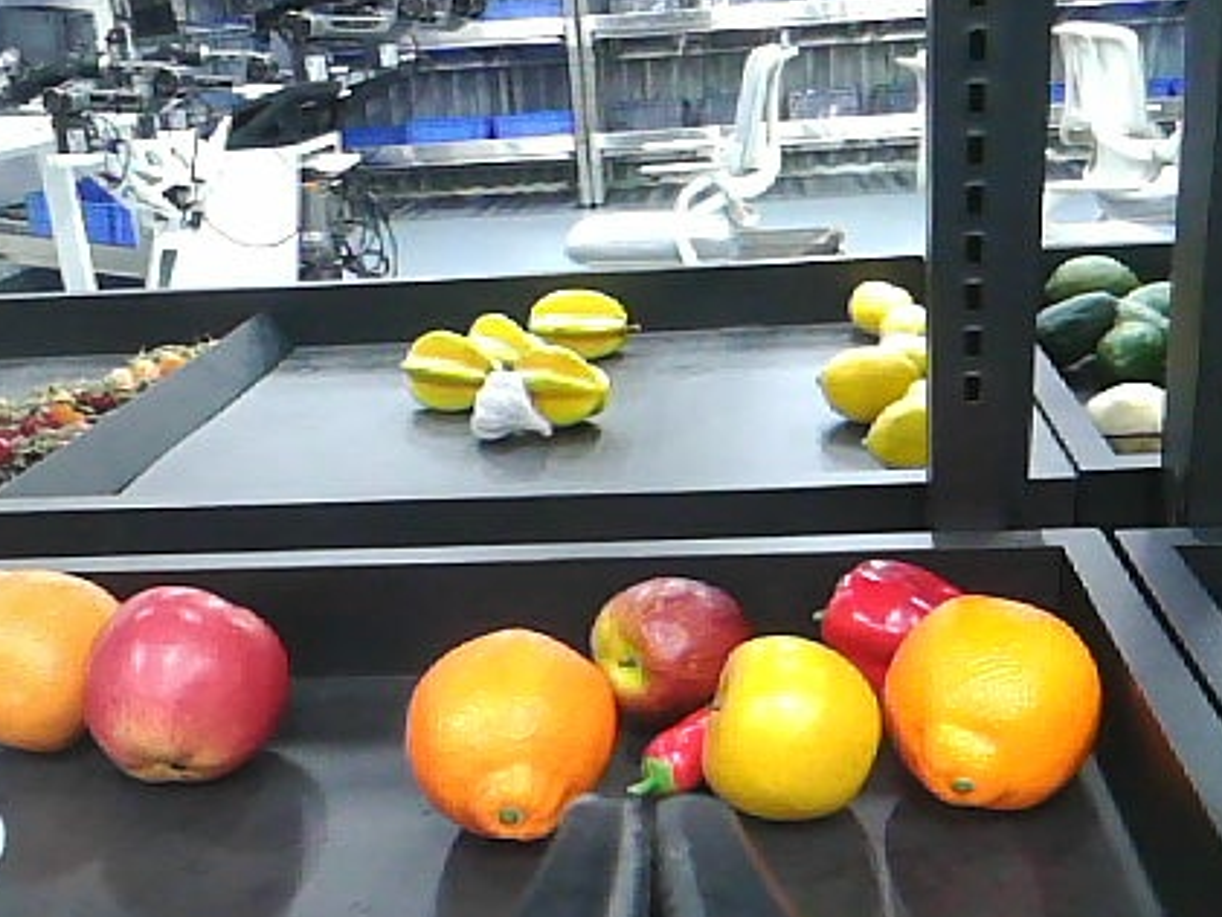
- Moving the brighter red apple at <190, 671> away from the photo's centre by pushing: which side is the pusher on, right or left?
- Right.
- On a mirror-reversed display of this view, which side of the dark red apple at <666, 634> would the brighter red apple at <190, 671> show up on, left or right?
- Right.
